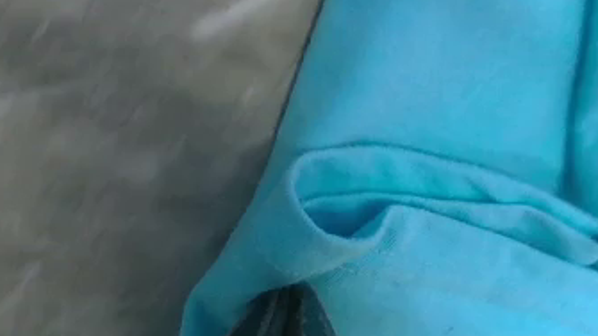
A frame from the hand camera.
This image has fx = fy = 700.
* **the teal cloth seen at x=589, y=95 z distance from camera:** 0.16 meters
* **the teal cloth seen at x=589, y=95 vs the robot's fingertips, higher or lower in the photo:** higher
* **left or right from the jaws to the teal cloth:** right
